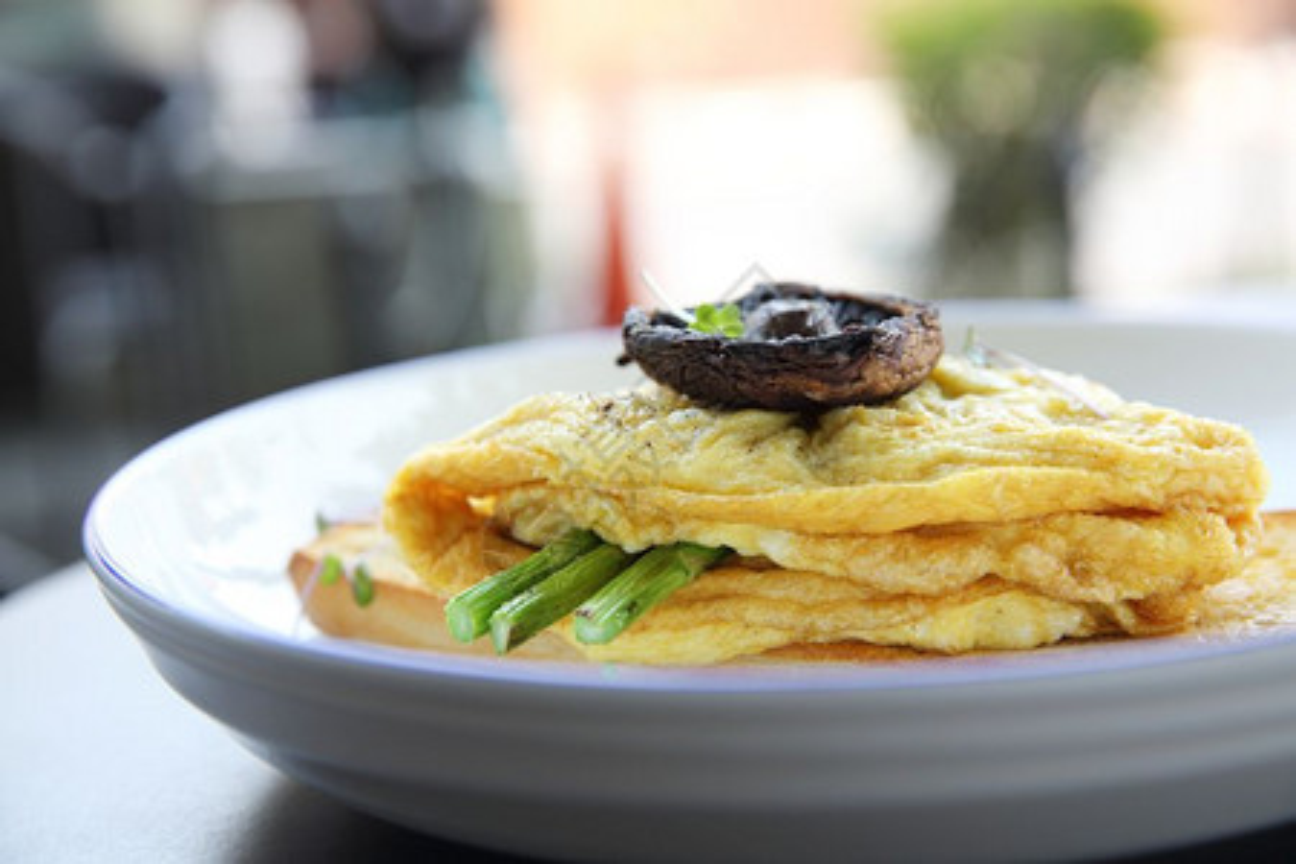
Prompt: how long the dark brown mushroom in real life
A rough figure will do. Answer in a sentence.
Response: The actual length of the dark brown mushroom is close to 6 centimetres.

Prompt: Camera-to-dark brown mushroom range? A rough figure will do. Answer in a sentence.
Response: Seen from the camera, the dark brown mushroom lies at a depth of 45 centimetres.

Prompt: Please, the length of the omelette? A rough figure will do. Answer in a sentence.
Response: The estimate for the length of the omelette is 16 centimetres.

